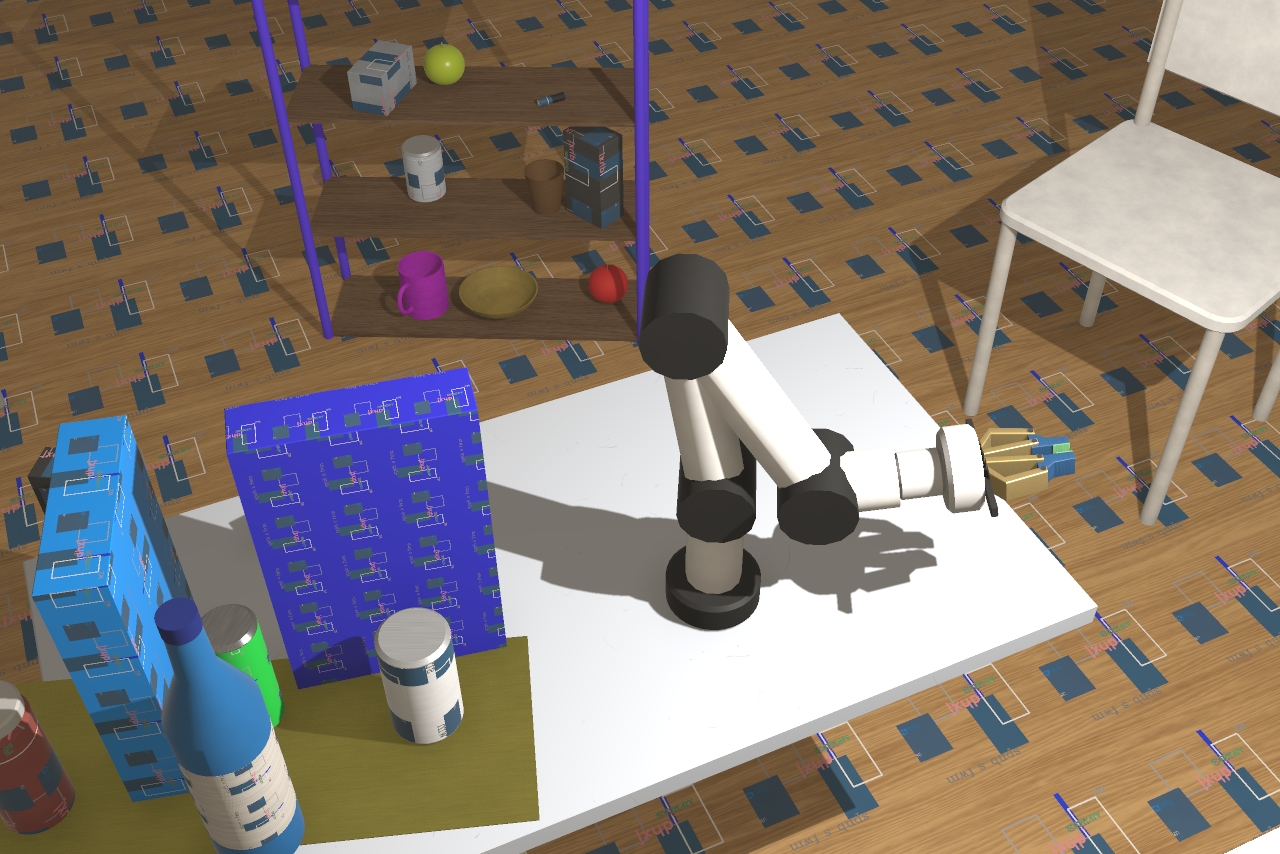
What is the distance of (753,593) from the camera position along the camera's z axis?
4.388ft

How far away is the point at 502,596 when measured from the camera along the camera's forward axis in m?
1.379

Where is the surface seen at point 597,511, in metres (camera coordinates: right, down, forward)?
(-0.045, 0.090, 1.462)

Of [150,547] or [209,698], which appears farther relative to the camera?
[150,547]

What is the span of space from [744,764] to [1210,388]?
1245mm

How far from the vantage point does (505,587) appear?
1.388 m

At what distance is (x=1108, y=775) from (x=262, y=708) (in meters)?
1.403

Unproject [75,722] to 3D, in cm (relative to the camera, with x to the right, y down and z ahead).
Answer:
(-52.2, 27.3, 127.5)

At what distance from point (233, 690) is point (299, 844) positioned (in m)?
0.216

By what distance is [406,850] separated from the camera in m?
1.179

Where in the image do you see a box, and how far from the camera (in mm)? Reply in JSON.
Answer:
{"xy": [112, 595], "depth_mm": 1034}

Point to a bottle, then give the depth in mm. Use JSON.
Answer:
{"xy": [225, 743], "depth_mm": 1038}

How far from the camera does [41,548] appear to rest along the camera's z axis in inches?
41.33

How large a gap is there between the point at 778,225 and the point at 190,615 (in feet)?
7.278

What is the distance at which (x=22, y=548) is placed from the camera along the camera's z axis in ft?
7.763

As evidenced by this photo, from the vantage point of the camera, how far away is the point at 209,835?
115.0 cm

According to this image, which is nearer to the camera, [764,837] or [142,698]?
[142,698]

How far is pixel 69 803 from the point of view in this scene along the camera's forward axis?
1199mm

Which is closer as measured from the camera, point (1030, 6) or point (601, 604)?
point (601, 604)
